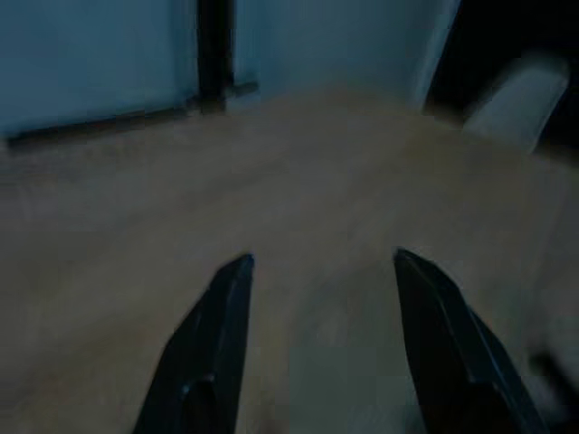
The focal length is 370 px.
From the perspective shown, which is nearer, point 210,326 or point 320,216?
point 210,326

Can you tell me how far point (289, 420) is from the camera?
7.18 inches

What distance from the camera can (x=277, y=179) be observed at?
37.4 centimetres

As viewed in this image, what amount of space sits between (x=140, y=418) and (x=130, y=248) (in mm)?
221

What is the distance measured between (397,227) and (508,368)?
10.96 inches

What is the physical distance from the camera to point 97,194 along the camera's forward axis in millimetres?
305

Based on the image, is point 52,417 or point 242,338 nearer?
point 242,338

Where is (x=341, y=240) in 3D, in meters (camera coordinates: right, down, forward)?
(0.041, 0.021, 0.308)

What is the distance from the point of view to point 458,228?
0.35 metres

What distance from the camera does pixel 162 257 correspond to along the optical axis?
260 millimetres

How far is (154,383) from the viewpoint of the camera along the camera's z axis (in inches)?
2.60

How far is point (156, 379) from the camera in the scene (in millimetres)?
67

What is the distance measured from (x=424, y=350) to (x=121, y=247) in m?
0.23

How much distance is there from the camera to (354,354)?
21.9cm

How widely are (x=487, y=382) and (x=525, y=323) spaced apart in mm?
243

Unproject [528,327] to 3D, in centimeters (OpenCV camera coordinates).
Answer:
(16.7, 7.9, 25.7)

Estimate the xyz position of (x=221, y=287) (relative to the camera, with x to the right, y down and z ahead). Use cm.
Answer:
(-1.7, 1.7, 8.7)

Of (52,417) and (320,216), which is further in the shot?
(320,216)

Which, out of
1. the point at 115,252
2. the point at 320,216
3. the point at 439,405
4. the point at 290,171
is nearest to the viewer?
the point at 439,405

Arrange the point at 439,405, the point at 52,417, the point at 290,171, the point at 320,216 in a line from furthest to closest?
the point at 290,171 → the point at 320,216 → the point at 52,417 → the point at 439,405

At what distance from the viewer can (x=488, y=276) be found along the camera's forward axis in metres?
0.30

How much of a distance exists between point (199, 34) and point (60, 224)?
0.70 metres

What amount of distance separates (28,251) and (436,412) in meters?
0.27
